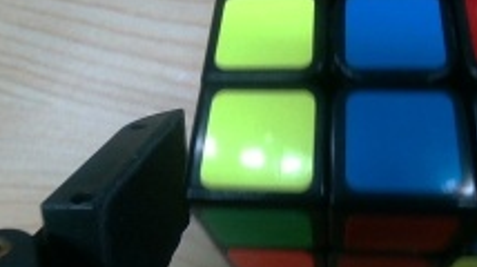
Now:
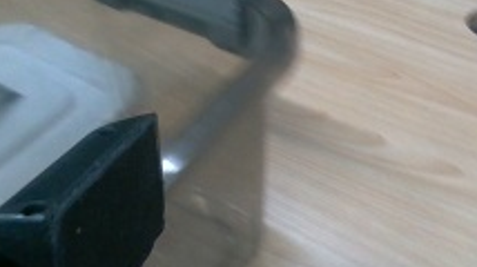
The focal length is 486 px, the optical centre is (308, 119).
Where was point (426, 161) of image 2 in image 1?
out of view
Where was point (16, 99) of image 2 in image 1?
out of view
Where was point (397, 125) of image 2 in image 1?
out of view
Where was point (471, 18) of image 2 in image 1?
out of view
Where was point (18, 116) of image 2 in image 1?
out of view
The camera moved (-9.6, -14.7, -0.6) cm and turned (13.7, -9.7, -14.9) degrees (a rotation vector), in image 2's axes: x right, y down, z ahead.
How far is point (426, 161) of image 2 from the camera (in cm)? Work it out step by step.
In image 1: out of view, so can't triangulate
Depth ~ 29.2 cm
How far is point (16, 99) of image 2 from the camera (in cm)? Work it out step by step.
In image 1: out of view, so can't triangulate
Depth ~ 34.1 cm
